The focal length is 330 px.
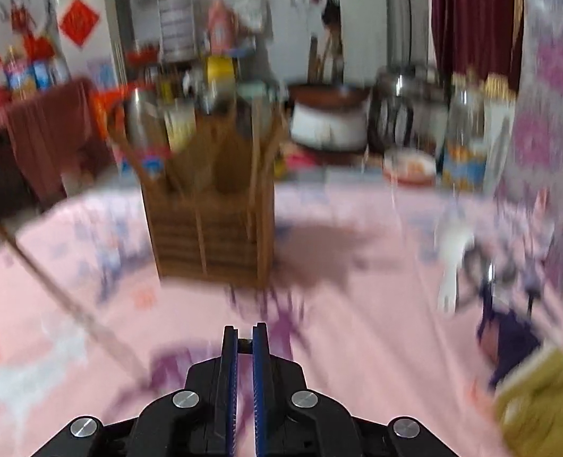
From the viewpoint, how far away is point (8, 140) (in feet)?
3.964

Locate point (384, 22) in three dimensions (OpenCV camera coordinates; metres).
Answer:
(0.720, -1.373, 1.789)

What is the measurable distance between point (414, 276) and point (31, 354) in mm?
481

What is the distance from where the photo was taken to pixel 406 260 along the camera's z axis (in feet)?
1.430

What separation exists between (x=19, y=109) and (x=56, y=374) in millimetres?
1665

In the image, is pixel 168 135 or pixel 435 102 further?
pixel 168 135

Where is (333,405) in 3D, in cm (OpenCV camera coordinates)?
(1.4, 4.5, 7.4)

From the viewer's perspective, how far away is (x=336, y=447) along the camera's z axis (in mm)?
59

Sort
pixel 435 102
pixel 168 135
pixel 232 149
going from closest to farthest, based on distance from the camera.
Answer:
1. pixel 232 149
2. pixel 435 102
3. pixel 168 135

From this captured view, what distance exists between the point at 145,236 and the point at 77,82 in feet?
6.112

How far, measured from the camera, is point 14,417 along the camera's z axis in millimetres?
191

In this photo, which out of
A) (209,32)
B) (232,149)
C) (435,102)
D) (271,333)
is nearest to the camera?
(271,333)

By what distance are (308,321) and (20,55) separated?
205.0 centimetres

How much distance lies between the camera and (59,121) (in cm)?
155.1

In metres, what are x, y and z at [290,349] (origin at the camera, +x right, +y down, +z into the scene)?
(0.011, 0.116, 0.300)

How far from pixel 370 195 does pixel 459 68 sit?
59.0 cm

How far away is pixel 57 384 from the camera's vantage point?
23.9cm

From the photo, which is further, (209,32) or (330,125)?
(209,32)

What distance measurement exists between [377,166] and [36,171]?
1.710 m

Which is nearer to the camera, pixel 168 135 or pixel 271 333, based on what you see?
pixel 271 333

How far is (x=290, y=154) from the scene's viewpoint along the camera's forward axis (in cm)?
93.0

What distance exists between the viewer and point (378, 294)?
0.375 metres

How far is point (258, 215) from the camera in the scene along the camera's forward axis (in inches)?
13.43
